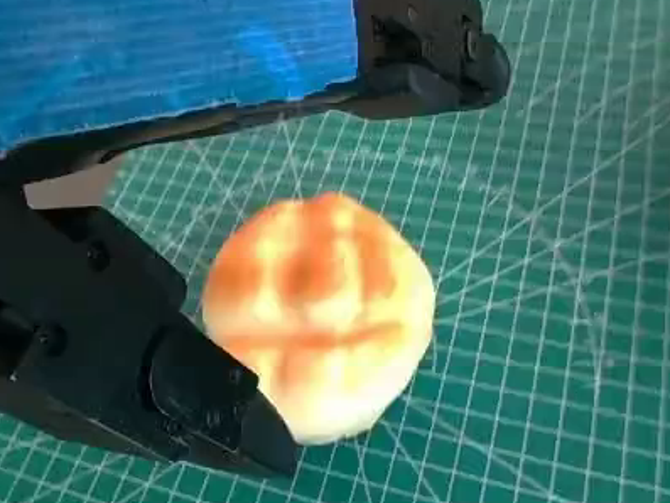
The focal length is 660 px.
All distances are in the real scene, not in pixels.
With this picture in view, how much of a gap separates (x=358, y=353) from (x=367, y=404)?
15mm

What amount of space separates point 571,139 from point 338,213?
0.110 m

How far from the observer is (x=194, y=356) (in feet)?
0.320

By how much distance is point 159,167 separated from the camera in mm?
299

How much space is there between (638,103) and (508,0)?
8.6cm

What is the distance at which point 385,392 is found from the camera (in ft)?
0.646

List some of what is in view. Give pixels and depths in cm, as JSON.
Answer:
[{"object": "bun", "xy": [318, 313], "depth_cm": 19.6}]

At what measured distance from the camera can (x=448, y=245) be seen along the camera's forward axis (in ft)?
0.815

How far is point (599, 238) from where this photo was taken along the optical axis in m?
0.236

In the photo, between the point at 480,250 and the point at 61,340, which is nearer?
the point at 61,340

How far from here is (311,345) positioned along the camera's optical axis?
194mm

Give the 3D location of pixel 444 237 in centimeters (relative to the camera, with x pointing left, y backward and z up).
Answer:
(-4.2, -25.0, 0.6)

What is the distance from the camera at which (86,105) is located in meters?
0.060

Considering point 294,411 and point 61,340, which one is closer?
point 61,340

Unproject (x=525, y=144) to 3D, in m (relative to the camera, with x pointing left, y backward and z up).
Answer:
(-0.077, -0.264, 0.043)

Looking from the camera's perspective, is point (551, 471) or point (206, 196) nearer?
point (551, 471)

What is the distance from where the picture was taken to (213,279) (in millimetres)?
214
